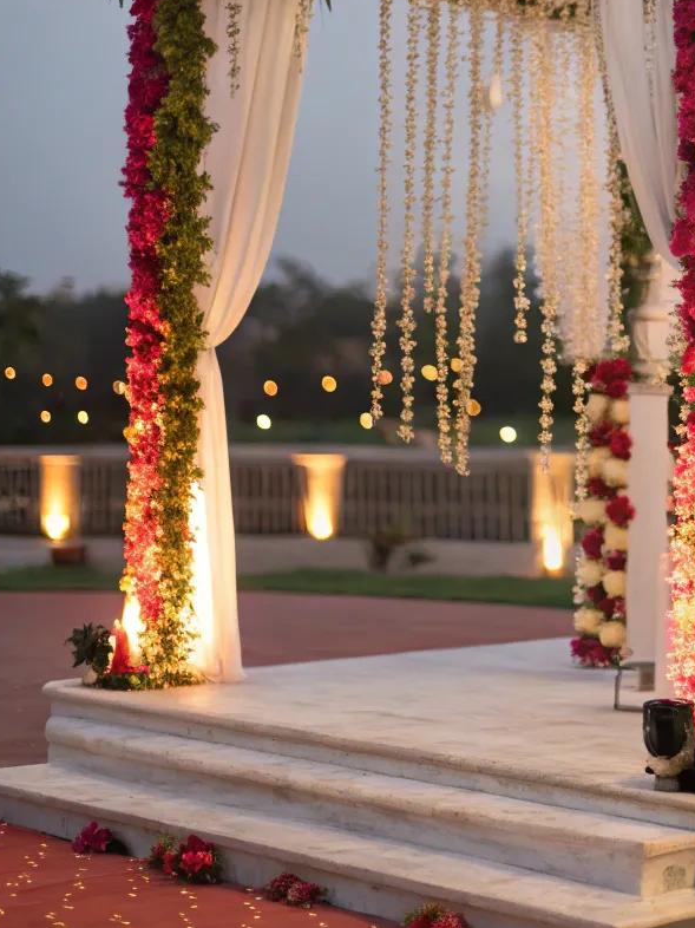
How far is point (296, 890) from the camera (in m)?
5.957
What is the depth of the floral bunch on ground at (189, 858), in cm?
627.0
